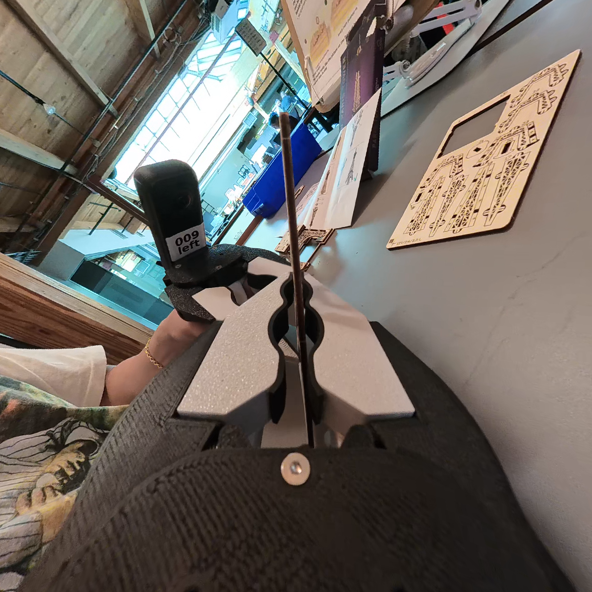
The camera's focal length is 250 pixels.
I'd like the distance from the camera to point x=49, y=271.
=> 4600 mm.
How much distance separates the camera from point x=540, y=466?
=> 83 mm.
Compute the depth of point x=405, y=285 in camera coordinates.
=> 179 mm.
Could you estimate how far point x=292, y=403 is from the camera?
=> 200 mm.
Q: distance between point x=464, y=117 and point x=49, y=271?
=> 6440 mm.
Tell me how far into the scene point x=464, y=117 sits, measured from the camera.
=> 245 mm.
